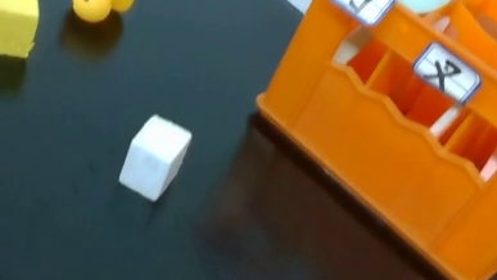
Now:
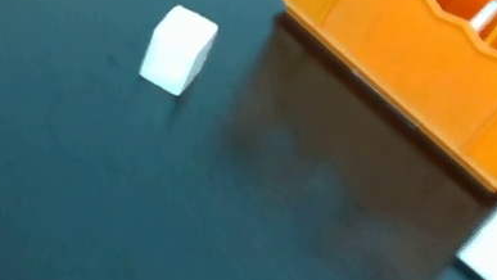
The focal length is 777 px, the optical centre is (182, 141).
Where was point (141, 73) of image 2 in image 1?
[120, 180]
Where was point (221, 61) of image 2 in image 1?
[197, 164]
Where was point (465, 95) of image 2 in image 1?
[429, 196]
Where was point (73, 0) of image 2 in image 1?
[56, 110]
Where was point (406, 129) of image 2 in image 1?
[375, 227]
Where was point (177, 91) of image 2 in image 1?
[155, 197]
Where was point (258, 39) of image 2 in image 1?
[232, 141]
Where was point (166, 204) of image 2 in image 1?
out of view
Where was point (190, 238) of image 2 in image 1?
out of view
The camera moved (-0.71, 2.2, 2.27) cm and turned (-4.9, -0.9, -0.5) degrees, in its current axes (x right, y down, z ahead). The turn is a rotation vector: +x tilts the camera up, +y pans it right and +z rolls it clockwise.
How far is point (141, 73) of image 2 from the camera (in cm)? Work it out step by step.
Same point in image 1: (120, 180)
Lens distortion: small
With the camera's turn undone = (120, 180) rotated by (4.9, 0.9, 0.5) degrees = (132, 113)
Shift in y = 113 - 73 = 40 px
Pixels from centre = 113 - 141 = -28 px
Depth = (focal length * move down - pixels from centre * move ahead) / shift = (777 * 2.2 - (-28) * 2.27) / 40 = (1709.4 - (-63.56)) / 40 = 1772.96 / 40 = 44.3 cm
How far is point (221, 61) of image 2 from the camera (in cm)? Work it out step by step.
Same point in image 1: (197, 164)
Lens distortion: small
With the camera's turn undone = (197, 164) rotated by (4.9, 0.9, 0.5) degrees = (209, 98)
Shift in y = 98 - 61 = 37 px
Pixels from centre = 98 - 141 = -43 px
Depth = (focal length * move down - pixels from centre * move ahead) / shift = (777 * 2.2 - (-43) * 2.27) / 37 = (1709.4 - (-97.61)) / 37 = 1807.01 / 37 = 48.8 cm
